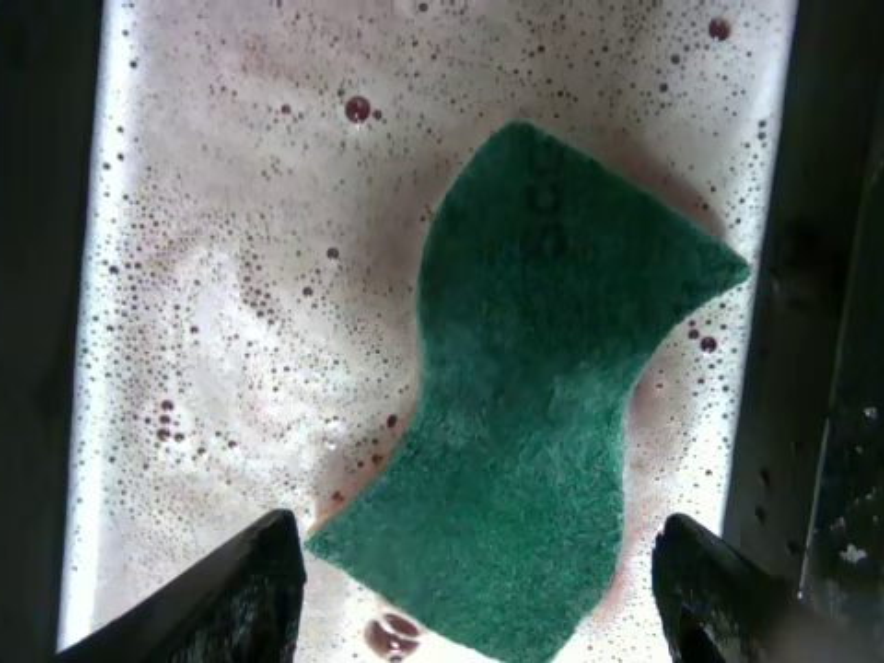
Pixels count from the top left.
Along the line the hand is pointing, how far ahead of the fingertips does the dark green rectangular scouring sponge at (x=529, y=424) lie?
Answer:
4.3 cm
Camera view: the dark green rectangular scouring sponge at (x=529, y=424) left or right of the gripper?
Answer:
right
